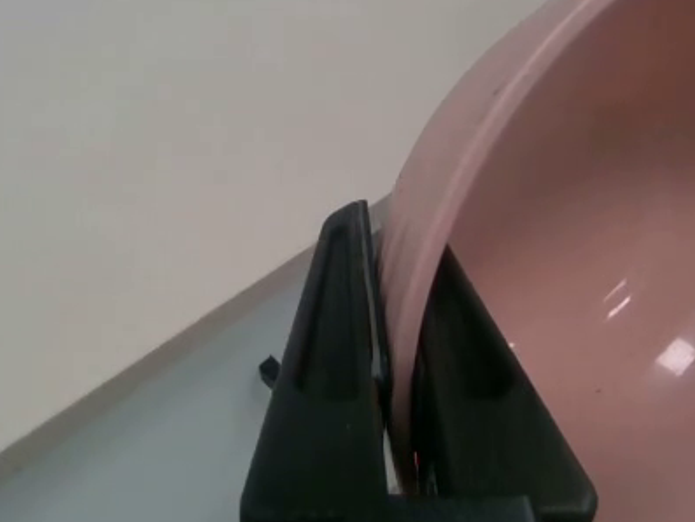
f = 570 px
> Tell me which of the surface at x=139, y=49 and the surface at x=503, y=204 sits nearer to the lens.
surface at x=503, y=204
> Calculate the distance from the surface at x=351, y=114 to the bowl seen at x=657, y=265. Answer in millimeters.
308
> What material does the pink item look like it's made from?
It looks like smooth, glossy plastic, though it could be glazed ceramic.
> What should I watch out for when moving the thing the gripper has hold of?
Keep a steady grip on its rim and move it slowly so it doesn't slip or swing into anything.
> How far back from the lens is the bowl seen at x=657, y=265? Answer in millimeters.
155
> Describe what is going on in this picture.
A black two-fingered gripper is closed around the rim of a pink, shiny, curved object that looks like a bowl. Behind it are a plain cream area and a pale bluish-grey area, separated by a slanting greyish strip. A small dark object is partly visible behind the left finger.
